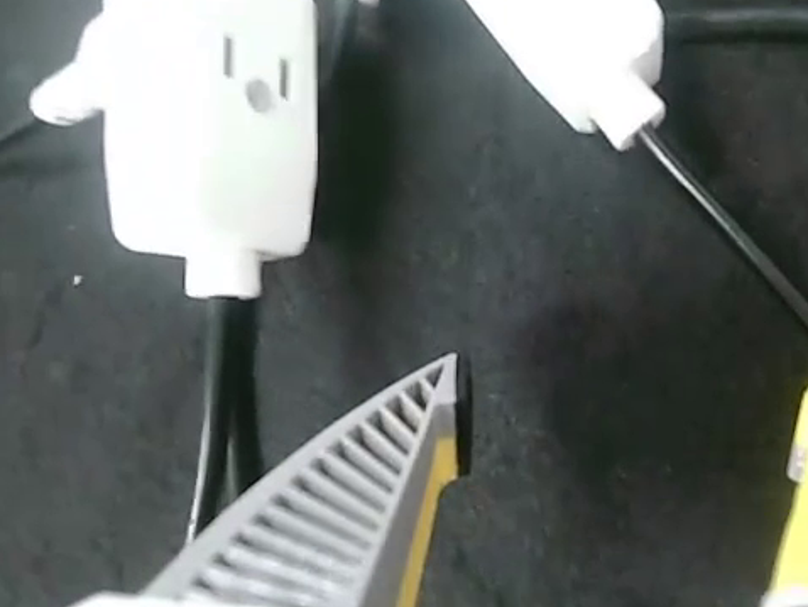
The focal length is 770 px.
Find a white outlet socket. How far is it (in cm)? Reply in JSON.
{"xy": [208, 117], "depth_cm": 11.8}
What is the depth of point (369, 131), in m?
0.15
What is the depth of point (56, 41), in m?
0.17
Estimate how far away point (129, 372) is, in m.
0.16
